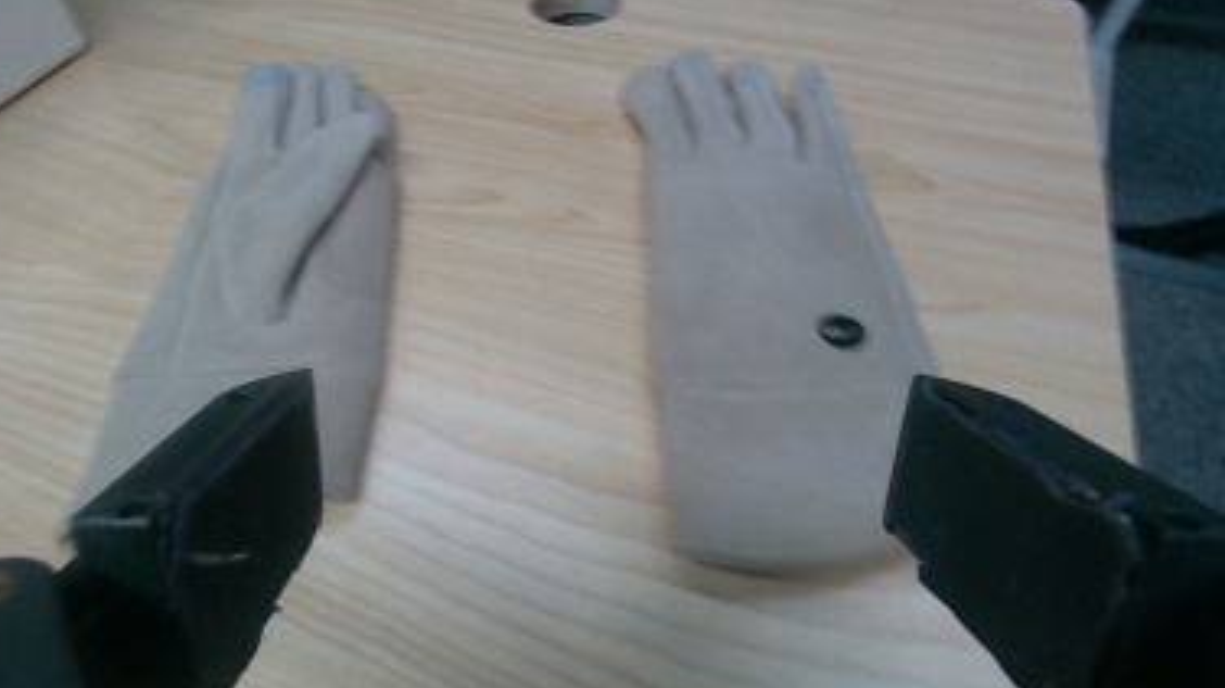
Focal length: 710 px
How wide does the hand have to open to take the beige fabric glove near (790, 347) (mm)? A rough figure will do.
~87 millimeters
